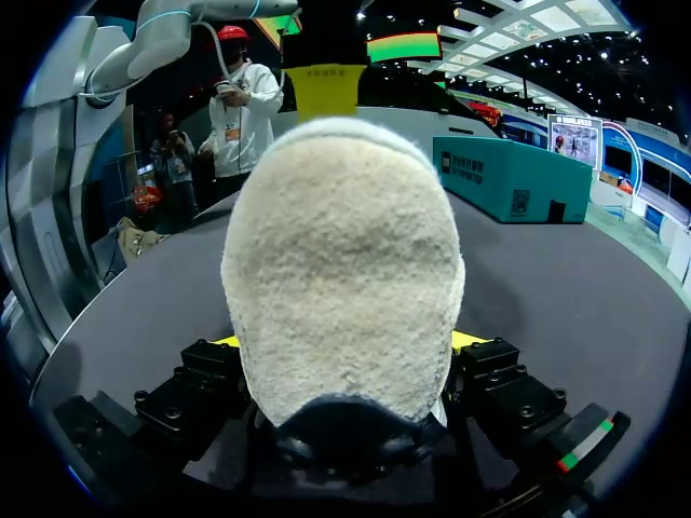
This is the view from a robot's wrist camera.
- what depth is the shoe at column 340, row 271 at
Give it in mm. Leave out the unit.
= 43
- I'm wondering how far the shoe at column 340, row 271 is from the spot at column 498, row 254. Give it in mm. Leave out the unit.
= 264
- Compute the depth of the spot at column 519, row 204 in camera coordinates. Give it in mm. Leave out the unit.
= 305
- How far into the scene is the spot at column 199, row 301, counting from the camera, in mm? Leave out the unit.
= 179
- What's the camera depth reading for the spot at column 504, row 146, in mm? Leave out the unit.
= 280
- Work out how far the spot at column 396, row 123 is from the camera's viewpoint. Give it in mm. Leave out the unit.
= 2206
